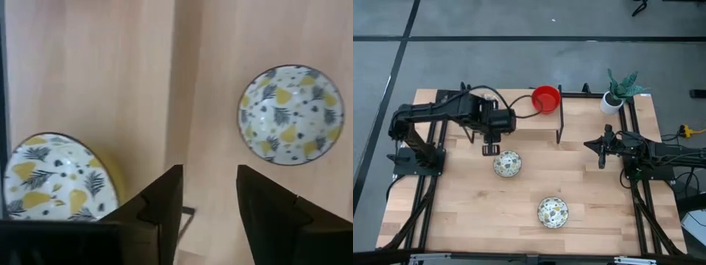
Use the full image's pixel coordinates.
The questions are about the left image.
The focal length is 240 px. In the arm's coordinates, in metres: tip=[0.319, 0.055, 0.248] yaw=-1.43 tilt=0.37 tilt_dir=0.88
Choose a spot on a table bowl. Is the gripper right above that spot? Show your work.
Table bowl: pixel (290, 114)
Going straight down, the gripper lands at: (236, 134)
Offset right in the image ~ 0.075 m
Offset up in the image ~ 0.031 m
Image right, in the arm's axes = (cos(yaw), sin(yaw)) = (cos(-1.43), sin(-1.43)) = (0.140, -0.990)
Image up, in the arm's axes = (-sin(yaw), cos(yaw)) = (0.990, 0.140)
Move = offset right * image right + offset up * image up = 0.075 * (0.140, -0.990) + 0.031 * (0.990, 0.140) = (0.041, -0.070) m
New position = tip + move = (0.319, 0.055) + (0.041, -0.070) = (0.360, -0.015) m
Length of the move = sqrt(0.041**2 + (-0.070)**2) = 0.081 m
Lined up (within 0.02 m)? 0.081 >= 0.02, so no
